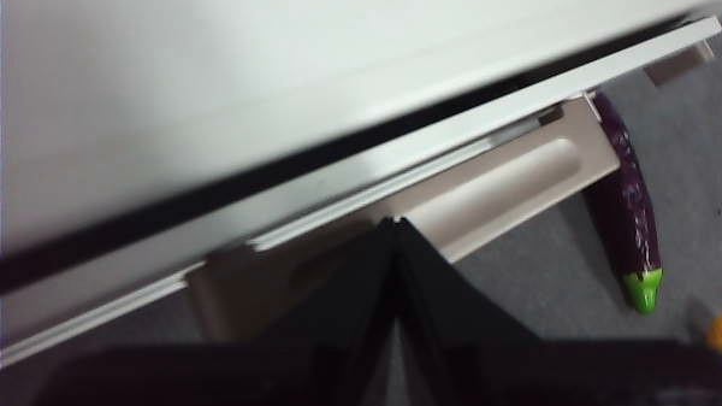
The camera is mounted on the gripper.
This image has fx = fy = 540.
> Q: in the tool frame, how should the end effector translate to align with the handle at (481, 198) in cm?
right: 2.3 centimetres, then up: 0.1 centimetres
